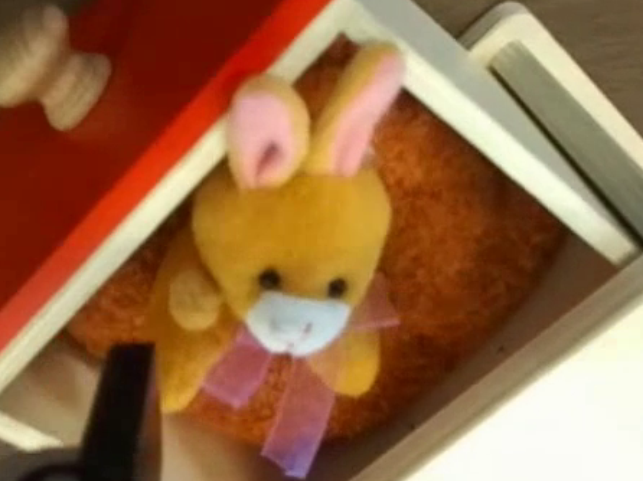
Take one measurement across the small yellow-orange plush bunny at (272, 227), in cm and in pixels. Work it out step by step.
Real size ≈ 3.7 cm
Edges: (189, 221), (385, 236)
Apparent size = sqrt((385 - 189)^2 + (236 - 221)^2) = 197 px
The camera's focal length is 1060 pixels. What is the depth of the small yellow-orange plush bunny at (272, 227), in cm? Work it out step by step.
Depth = focal length * real size / apparent size = 1060 * 3.7 / 197 = 19.9 cm
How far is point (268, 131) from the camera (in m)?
0.180
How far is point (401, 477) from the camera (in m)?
0.239
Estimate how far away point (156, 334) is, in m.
0.222
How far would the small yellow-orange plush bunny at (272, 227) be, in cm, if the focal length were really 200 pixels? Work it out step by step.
Depth = focal length * real size / apparent size = 200 * 3.7 / 197 = 3.8 cm
